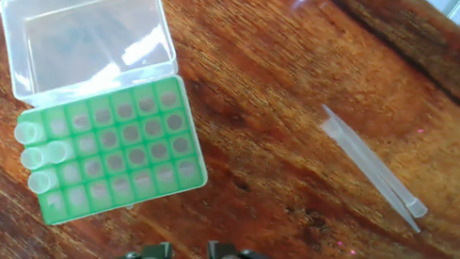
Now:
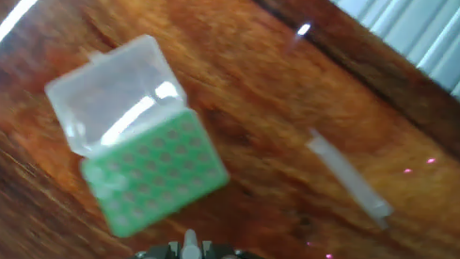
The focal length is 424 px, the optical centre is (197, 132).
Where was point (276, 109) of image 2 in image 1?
[279, 81]
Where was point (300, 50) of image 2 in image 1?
[311, 4]
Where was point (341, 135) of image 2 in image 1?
[363, 113]
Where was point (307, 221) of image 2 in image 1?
[319, 222]
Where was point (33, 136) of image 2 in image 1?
out of view
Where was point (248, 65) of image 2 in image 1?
[245, 25]
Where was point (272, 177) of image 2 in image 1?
[273, 167]
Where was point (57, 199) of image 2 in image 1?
[6, 192]
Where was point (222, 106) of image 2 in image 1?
[211, 78]
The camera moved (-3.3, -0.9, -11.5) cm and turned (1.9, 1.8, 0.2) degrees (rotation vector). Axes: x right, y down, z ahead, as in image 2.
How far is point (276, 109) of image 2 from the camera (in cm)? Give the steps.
Same point in image 1: (279, 81)
Lens distortion: small
With the camera's turn undone = (279, 81) rotated by (-1.9, -1.8, -0.2) degrees = (265, 95)
Disparity in y = 95 - 109 = -14 px
Pixels from centre = 95 - 132 = -37 px
Depth = (focal length * move down - pixels from centre * move ahead) / disparity = (424 * (-0.9) - (-37) * (-11.5)) / (-14) = (-381.6 - 425.5) / (-14) = -807.1 / (-14) = 57.6 cm
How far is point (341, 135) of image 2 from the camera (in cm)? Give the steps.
Same point in image 1: (363, 113)
Lens distortion: small
With the camera's turn undone = (363, 113) rotated by (-1.9, -1.8, -0.2) degrees = (348, 127)
Disparity in y = 127 - 135 = -8 px, too small to triangulate
Estimated depth ~ 56.9 cm
